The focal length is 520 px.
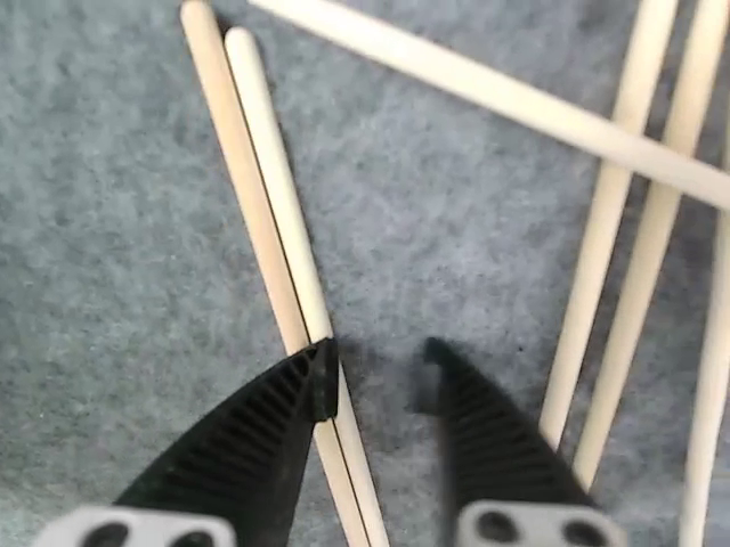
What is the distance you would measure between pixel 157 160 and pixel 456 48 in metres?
0.071

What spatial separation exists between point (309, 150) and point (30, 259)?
0.262 feet

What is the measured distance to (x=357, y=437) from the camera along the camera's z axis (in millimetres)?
156

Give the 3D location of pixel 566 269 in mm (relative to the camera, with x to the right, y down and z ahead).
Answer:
(51, 0, 130)

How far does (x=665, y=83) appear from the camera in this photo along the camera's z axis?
0.108 meters

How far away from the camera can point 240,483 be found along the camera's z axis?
87 mm

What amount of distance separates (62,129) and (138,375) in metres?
0.071

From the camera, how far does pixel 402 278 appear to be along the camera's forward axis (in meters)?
0.132

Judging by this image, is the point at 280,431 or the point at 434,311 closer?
the point at 280,431

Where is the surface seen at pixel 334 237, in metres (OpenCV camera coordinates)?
(-0.006, -0.008, 0.127)

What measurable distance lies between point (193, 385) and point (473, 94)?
0.364 ft

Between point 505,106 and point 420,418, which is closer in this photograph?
point 505,106

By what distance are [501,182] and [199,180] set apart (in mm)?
71

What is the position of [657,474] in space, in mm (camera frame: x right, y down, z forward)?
(92, 64, 161)

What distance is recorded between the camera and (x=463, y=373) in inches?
4.59

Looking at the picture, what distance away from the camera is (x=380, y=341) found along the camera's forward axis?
141 mm

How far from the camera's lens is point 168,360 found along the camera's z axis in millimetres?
149

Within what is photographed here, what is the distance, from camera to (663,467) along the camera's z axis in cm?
15.9

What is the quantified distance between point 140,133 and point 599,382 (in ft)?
0.438

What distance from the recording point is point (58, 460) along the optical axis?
17.0 centimetres
